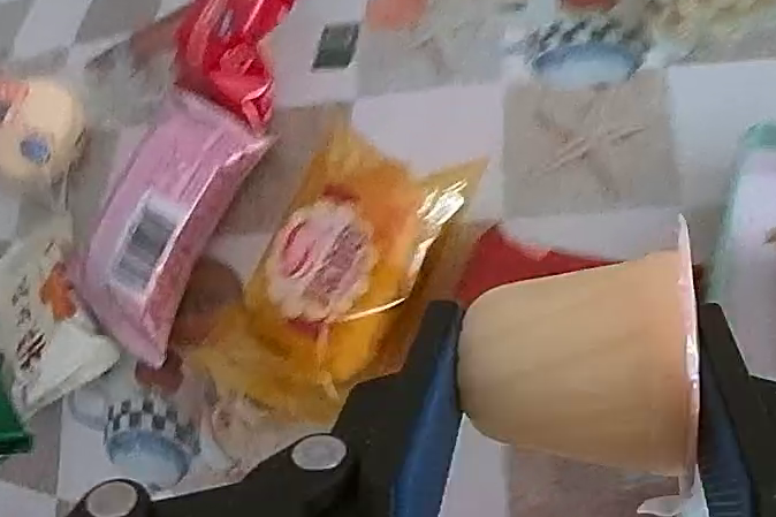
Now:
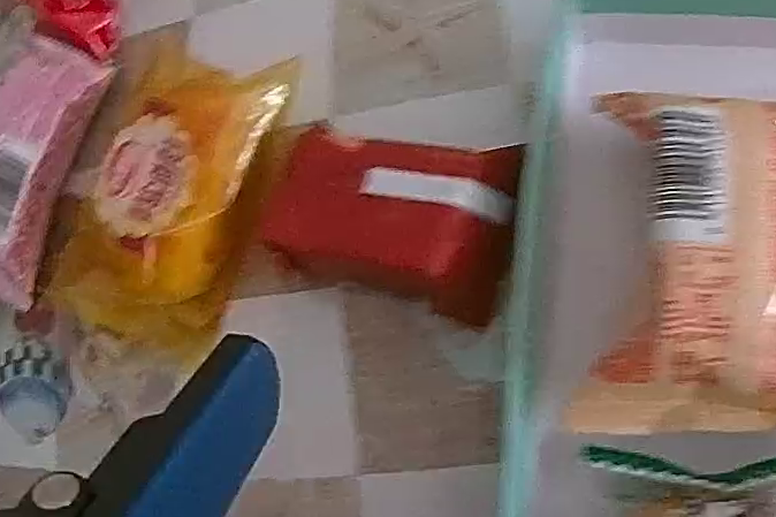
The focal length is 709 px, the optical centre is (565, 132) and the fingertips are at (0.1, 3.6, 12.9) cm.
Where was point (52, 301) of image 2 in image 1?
[183, 360]
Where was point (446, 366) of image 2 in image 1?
[607, 466]
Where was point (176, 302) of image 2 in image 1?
[336, 383]
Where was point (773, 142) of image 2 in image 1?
out of view
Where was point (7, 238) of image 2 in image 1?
[146, 295]
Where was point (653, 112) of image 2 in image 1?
out of view
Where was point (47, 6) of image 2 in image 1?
[204, 67]
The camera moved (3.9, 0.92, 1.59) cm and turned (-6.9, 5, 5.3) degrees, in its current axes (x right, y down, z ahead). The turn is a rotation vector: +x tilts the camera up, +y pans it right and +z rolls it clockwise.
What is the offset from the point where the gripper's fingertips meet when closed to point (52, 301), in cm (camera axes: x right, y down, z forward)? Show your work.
In image 1: (183, 360)
Lens distortion: too large to triangulate
Estimated depth ≈ 22.1 cm
Right of the camera ≈ -20.3 cm
Down from the camera ≈ 6.7 cm
From the fingertips = (right, down, depth) - fingertips = (-20.3, 6.7, 22.1) - (0.1, 3.6, 12.9) = (-20.4, 3.1, 9.2) cm
Between the fingers? no
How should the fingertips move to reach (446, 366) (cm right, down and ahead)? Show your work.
In image 1: (607, 466)
Lens distortion: too large to triangulate
Estimated depth ≈ 20.6 cm
Right of the camera ≈ -3.6 cm
Down from the camera ≈ 7.1 cm
From the fingertips = (right, down, depth) - fingertips = (-3.6, 7.1, 20.6) - (0.1, 3.6, 12.9) = (-3.7, 3.5, 7.7) cm
Between the fingers? no
